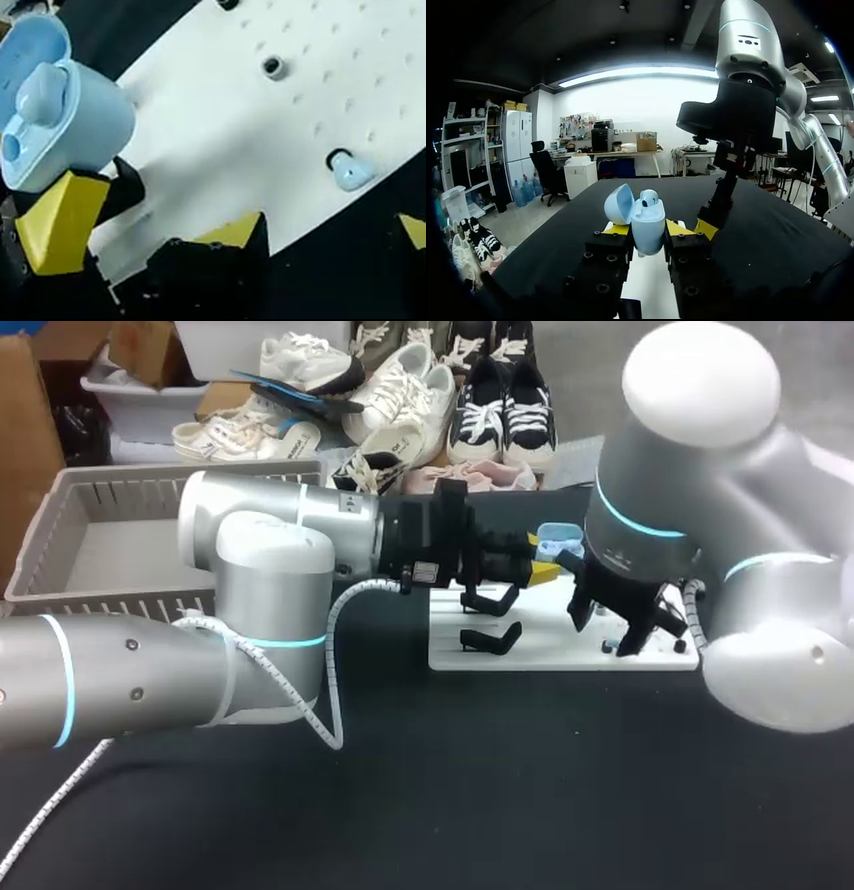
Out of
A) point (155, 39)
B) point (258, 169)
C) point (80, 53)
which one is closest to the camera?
point (258, 169)

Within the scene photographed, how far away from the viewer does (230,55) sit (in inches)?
7.44

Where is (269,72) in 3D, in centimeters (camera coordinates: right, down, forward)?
(2.9, -4.6, 16.7)

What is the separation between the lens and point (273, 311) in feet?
0.585

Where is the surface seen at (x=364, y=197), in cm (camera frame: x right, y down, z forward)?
(7.5, 2.1, 15.4)

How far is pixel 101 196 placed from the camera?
0.362 ft

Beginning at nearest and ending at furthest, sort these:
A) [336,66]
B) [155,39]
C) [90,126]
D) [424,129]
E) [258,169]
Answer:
[90,126] < [424,129] < [336,66] < [258,169] < [155,39]

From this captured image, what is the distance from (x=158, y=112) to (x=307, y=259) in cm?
12.8

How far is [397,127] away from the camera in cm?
13.9

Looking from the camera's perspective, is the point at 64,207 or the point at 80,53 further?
the point at 80,53

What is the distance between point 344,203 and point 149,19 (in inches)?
7.74

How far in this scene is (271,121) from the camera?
17.3cm

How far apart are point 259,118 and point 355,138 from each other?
0.053m

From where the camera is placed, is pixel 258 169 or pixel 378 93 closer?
pixel 378 93

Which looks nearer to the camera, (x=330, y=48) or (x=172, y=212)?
(x=330, y=48)

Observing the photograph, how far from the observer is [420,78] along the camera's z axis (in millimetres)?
133

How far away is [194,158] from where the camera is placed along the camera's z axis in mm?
197

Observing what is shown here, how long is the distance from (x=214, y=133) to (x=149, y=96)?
6.0 centimetres

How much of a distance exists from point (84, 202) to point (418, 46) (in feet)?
0.542

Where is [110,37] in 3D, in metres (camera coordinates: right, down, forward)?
(-0.095, -0.097, 0.264)

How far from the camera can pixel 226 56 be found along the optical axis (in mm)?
190

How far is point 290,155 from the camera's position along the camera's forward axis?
166 millimetres

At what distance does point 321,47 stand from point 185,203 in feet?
0.398
